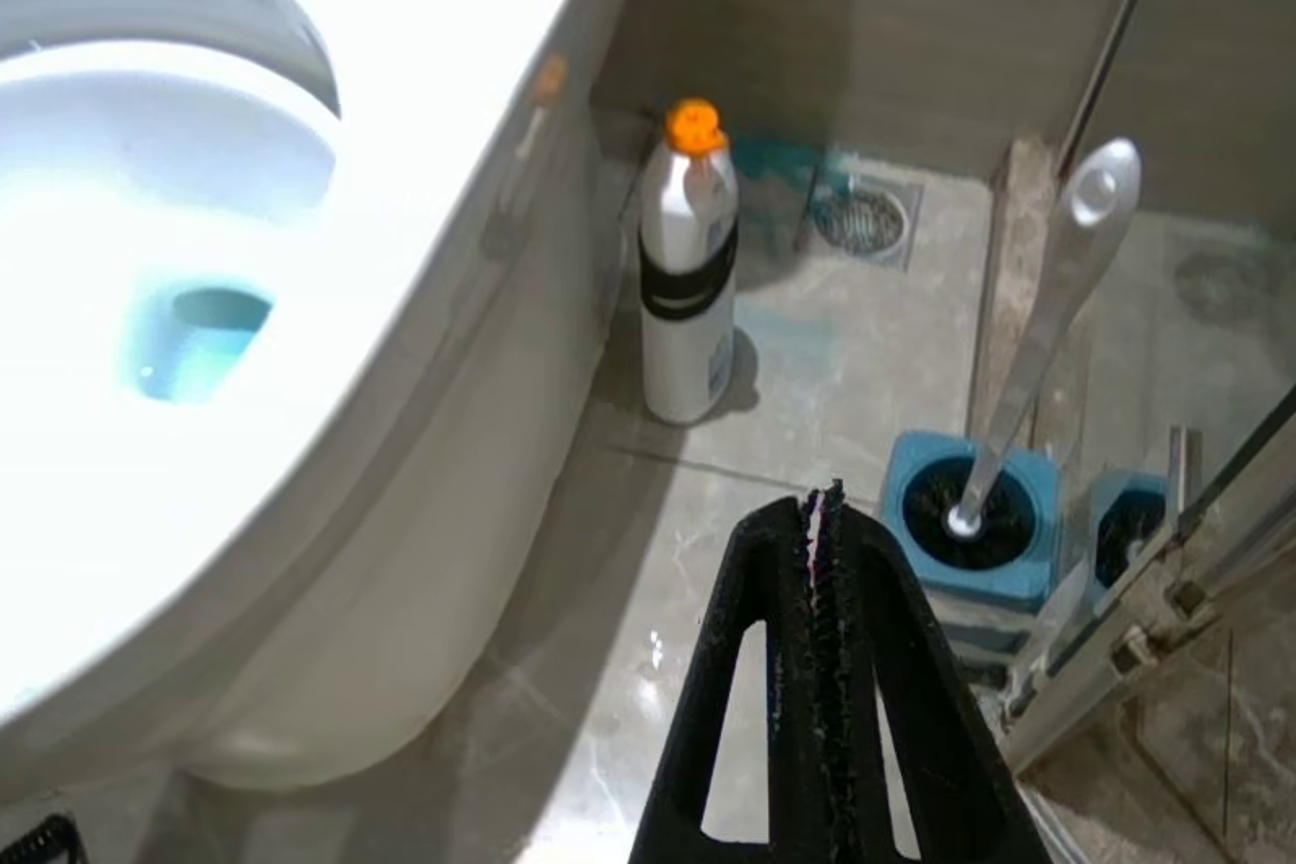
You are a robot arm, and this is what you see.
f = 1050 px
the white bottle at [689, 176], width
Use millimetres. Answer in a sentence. To fit around the white bottle at [689, 176], the fingers should spread 61 millimetres.
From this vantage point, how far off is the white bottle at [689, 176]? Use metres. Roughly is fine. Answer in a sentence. Relative to the camera, the white bottle at [689, 176] sits at a depth of 0.62 metres.
